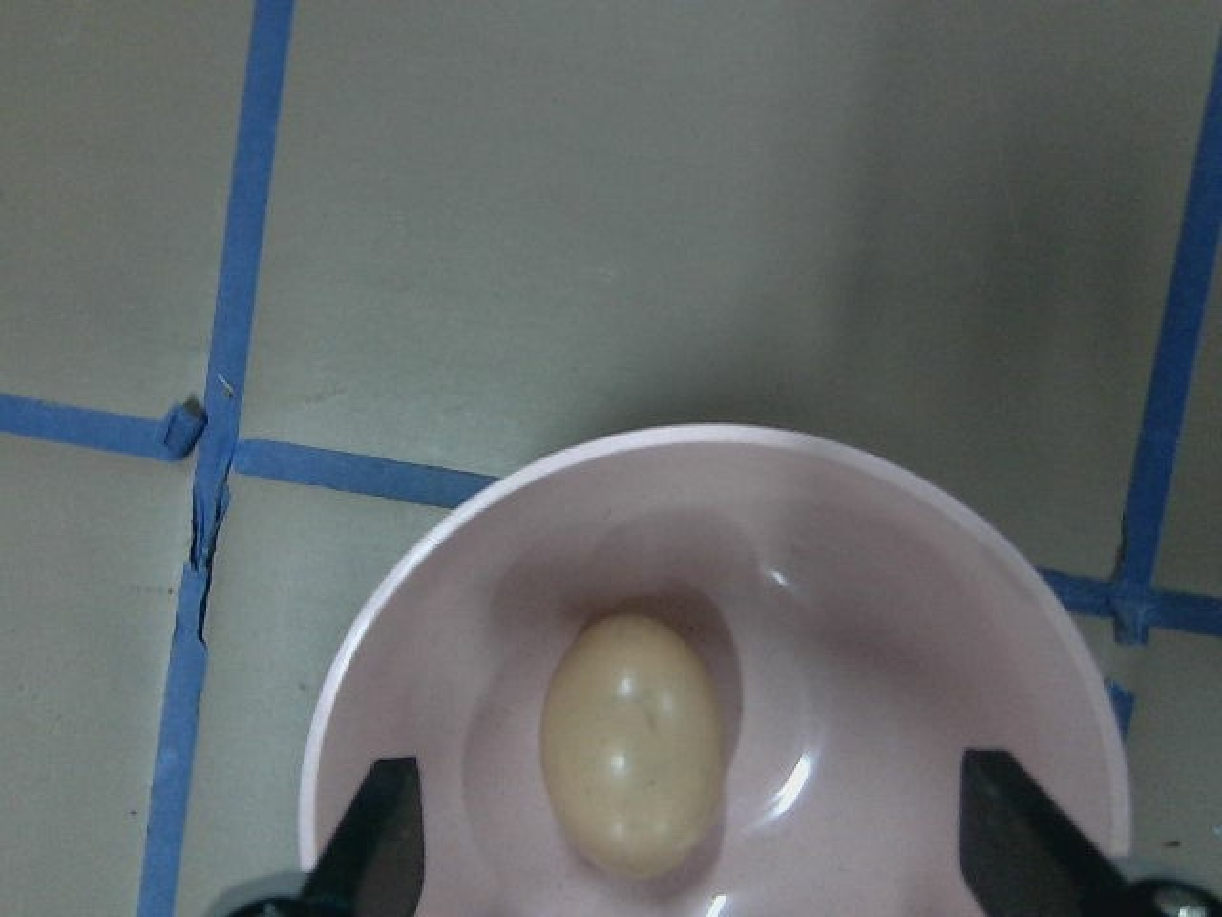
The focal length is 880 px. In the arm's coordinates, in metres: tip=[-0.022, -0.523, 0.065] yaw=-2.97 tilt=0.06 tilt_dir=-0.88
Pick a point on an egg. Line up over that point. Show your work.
Egg: pixel (631, 730)
Going straight down, the gripper lands at: (678, 721)
Offset right in the image ≈ -0.010 m
Offset up in the image ≈ -0.001 m
Image right, in the arm's axes = (cos(yaw), sin(yaw)) = (cos(-2.97), sin(-2.97)) = (-0.985, -0.171)
Image up, in the arm's axes = (-sin(yaw), cos(yaw)) = (0.171, -0.985)
Move = offset right × image right + offset up × image up = -0.010 × (-0.985, -0.171) + (-0.001) × (0.171, -0.985) = (0.010, 0.003) m
Goal = tip + move = (-0.022, -0.523) + (0.010, 0.003) = (-0.012, -0.520) m
Distance to move = √(0.010² + 0.003²) = 0.010 m
Lined up already (within 0.02 m)? 0.010 < 0.02, so yes
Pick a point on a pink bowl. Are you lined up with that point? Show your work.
Pink bowl: pixel (875, 635)
Going straight down, the gripper lands at: (678, 721)
Offset right in the image ≈ 0.046 m
Offset up in the image ≈ 0.015 m
Image right, in the arm's axes = (cos(yaw), sin(yaw)) = (cos(-2.97), sin(-2.97)) = (-0.985, -0.171)
Image up, in the arm's axes = (-sin(yaw), cos(yaw)) = (0.171, -0.985)
Move = offset right × image right + offset up × image up = 0.046 × (-0.985, -0.171) + 0.015 × (0.171, -0.985) = (-0.043, -0.023) m
Goal = tip + move = (-0.022, -0.523) + (-0.043, -0.023) = (-0.065, -0.546) m
Distance to move = √((-0.043)² + (-0.023)²) = 0.049 m
Lined up (within 0.02 m)? 0.049 ≥ 0.02, so no
